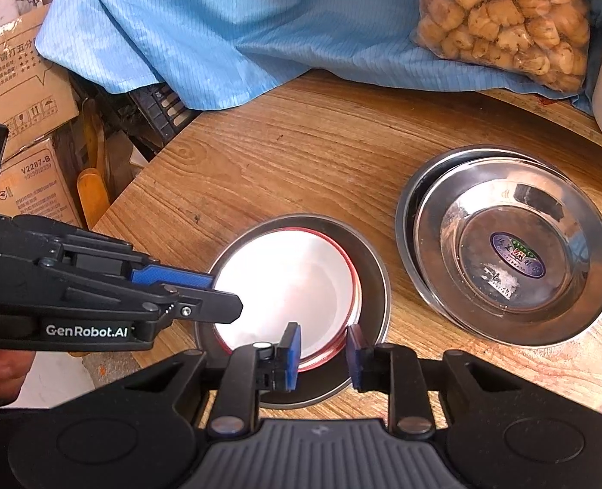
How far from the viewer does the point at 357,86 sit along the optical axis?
362 millimetres

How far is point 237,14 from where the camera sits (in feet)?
1.085

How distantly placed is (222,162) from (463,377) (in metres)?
0.340

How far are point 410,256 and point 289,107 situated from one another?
0.266m

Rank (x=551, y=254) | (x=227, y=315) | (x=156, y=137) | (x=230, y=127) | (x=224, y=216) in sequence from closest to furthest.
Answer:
(x=227, y=315)
(x=551, y=254)
(x=224, y=216)
(x=230, y=127)
(x=156, y=137)

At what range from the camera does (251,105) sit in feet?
1.322

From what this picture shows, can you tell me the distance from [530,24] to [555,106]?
74 millimetres

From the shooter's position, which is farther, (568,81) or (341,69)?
(341,69)

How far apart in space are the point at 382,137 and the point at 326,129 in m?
0.064

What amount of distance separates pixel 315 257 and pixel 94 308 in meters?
0.109

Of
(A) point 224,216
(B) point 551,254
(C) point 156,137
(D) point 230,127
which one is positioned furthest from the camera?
(C) point 156,137

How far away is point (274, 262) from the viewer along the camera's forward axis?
0.174 m

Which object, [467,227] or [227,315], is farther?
[467,227]

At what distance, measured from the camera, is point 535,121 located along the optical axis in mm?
260

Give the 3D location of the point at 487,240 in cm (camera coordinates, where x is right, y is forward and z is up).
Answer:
(14.0, 21.1, 0.4)

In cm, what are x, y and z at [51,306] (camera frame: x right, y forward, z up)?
(-8.6, 8.3, -2.0)

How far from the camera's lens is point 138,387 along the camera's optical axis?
0.227 feet

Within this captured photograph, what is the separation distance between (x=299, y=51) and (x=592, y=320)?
387mm

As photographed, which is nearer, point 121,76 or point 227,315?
point 227,315

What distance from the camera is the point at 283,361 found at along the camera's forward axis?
10.3cm

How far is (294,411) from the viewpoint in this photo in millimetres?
197

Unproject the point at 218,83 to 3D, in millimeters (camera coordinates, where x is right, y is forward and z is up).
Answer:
(-113, 381, 217)

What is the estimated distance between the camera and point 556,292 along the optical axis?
16.9cm
